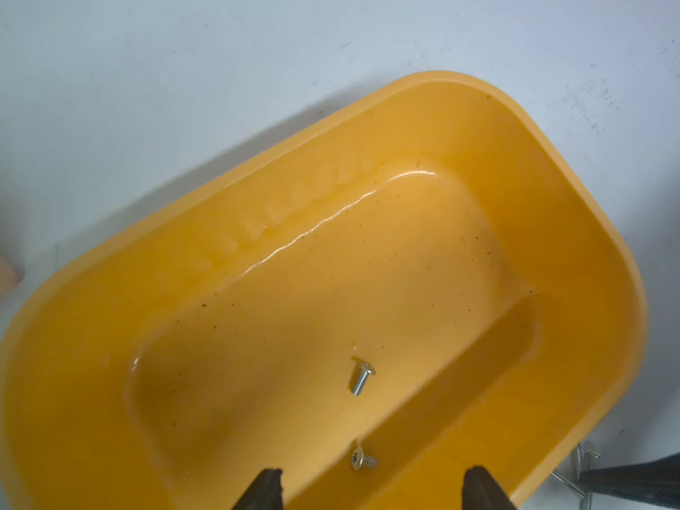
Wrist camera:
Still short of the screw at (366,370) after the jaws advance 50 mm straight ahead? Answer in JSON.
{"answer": true}
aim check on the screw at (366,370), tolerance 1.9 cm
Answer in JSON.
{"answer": false}
